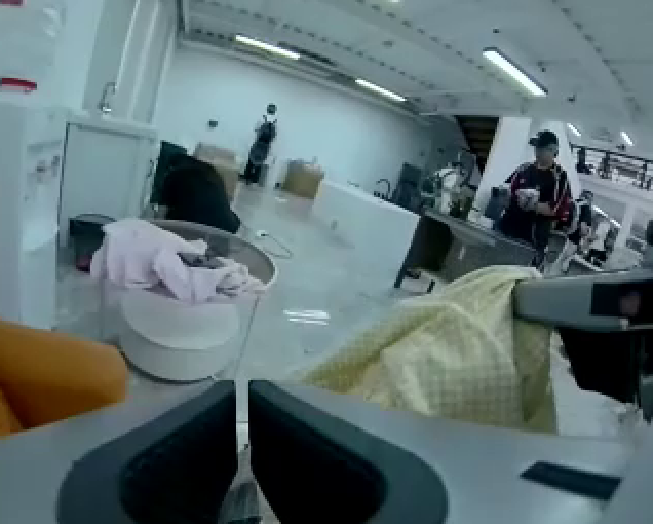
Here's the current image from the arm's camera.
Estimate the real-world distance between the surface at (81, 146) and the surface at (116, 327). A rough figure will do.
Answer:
approximately 1.0 meters
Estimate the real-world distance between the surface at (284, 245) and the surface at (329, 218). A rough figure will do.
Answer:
approximately 1.3 meters
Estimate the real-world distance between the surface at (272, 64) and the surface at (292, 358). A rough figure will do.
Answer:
approximately 5.0 meters
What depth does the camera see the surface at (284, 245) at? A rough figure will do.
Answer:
approximately 2.8 meters
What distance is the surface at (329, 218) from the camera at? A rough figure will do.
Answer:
approximately 4.0 meters
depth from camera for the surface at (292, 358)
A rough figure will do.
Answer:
approximately 1.4 meters
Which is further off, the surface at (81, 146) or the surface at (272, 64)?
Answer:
the surface at (272, 64)
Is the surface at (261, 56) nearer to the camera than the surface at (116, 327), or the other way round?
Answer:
the surface at (116, 327)
